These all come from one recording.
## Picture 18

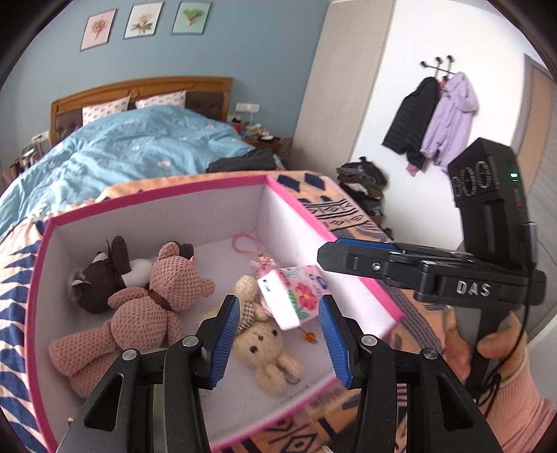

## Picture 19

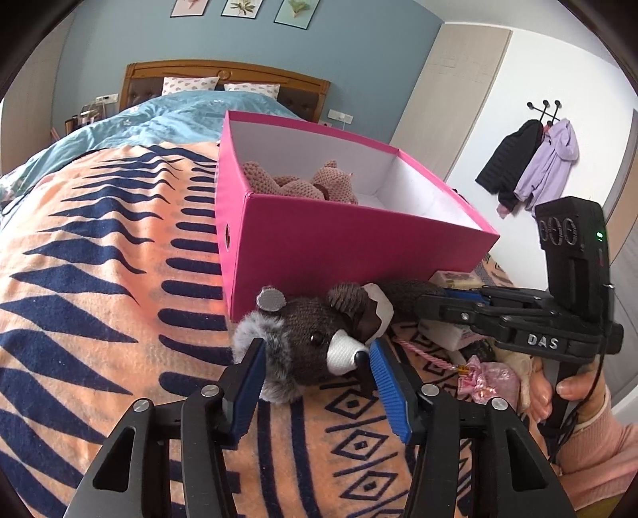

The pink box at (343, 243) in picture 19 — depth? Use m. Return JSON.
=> {"value_m": 0.145}
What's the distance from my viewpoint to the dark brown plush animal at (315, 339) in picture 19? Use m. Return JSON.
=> {"value_m": 0.119}
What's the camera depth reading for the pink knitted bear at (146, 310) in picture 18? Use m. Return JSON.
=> {"value_m": 0.156}
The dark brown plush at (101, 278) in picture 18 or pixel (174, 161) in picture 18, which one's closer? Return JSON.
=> {"value": "dark brown plush at (101, 278) in picture 18"}
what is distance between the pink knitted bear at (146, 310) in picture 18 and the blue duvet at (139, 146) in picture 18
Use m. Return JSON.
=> {"value_m": 1.054}
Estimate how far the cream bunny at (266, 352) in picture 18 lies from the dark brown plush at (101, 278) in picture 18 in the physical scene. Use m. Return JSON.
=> {"value_m": 0.178}
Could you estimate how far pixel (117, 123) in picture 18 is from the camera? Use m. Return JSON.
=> {"value_m": 0.903}
